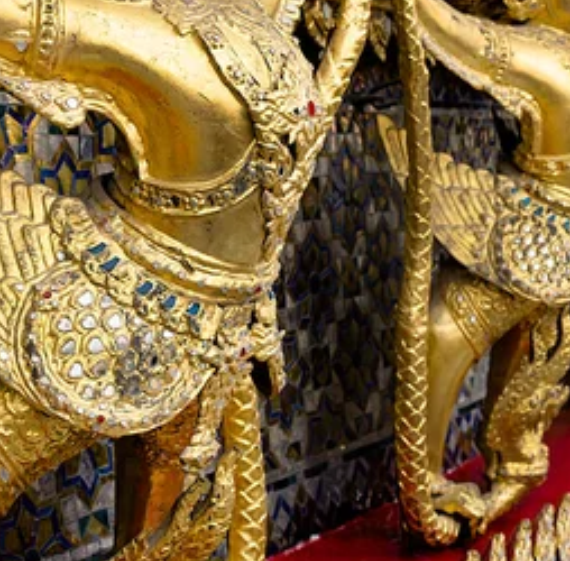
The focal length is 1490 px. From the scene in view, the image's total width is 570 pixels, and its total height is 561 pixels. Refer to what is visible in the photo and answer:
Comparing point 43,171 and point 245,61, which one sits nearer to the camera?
point 245,61

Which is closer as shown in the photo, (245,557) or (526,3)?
(245,557)

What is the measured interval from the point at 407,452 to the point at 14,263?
492mm

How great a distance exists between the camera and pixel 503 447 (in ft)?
4.02

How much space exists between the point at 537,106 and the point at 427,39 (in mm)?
126

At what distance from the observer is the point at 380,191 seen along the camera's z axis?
1406 mm

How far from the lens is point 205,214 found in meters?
0.73

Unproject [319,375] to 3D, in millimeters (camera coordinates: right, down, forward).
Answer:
(30, 82, 1295)

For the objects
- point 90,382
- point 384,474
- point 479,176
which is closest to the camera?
point 90,382

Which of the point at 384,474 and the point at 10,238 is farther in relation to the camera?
the point at 384,474

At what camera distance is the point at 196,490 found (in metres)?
0.78

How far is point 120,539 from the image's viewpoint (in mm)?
834

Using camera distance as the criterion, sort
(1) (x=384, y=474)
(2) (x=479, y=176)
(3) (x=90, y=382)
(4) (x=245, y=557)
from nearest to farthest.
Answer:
1. (3) (x=90, y=382)
2. (4) (x=245, y=557)
3. (2) (x=479, y=176)
4. (1) (x=384, y=474)

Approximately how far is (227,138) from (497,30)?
0.48m

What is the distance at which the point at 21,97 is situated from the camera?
0.68m

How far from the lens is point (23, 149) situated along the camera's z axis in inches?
37.3

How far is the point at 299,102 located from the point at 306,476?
0.58m

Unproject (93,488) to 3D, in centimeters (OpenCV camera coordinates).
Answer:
(-13, 14, 102)

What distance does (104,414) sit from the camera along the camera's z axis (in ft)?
2.25

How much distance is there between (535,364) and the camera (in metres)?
1.21

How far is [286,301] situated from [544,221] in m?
0.22

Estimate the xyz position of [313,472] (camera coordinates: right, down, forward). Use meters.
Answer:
(0.02, 0.16, 1.28)

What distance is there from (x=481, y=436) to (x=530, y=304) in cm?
14
